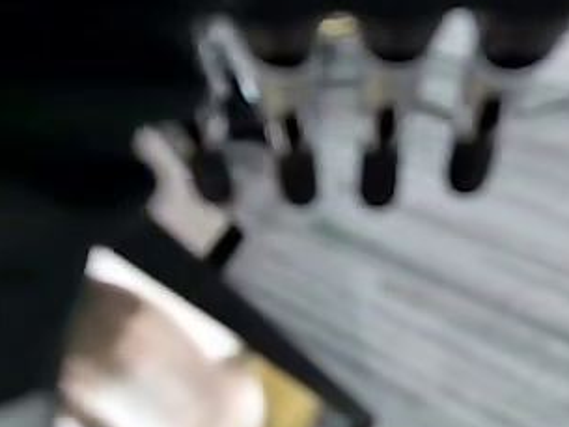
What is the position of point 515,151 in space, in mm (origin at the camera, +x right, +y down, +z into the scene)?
(312, -83, 778)

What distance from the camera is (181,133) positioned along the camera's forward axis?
5.96 inches

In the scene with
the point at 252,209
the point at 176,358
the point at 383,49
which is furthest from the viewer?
the point at 252,209

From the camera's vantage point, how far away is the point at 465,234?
0.739 metres

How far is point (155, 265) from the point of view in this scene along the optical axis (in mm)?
260

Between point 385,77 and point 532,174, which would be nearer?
point 385,77

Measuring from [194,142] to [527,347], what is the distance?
591 millimetres

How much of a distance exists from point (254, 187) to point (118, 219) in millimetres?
828

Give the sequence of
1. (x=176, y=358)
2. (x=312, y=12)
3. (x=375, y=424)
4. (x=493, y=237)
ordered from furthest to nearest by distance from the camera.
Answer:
(x=493, y=237) → (x=375, y=424) → (x=176, y=358) → (x=312, y=12)

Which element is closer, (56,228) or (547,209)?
(56,228)

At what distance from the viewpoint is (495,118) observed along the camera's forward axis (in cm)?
14.0

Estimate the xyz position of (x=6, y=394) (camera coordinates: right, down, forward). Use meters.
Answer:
(-0.035, 0.023, 0.078)

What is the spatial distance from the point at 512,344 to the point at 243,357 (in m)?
0.401

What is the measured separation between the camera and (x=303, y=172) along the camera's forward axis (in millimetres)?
176

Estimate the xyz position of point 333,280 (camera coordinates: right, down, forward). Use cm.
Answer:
(6.5, 8.8, 76.8)

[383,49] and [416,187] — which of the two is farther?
[416,187]

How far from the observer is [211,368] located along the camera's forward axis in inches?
14.62

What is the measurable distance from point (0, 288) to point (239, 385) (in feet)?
1.013

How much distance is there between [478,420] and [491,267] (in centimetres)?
19.2

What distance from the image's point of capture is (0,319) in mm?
72

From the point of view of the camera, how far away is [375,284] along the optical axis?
2.443 ft

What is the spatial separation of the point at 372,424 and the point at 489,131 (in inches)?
22.39

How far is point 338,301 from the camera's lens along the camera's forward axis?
0.749 m
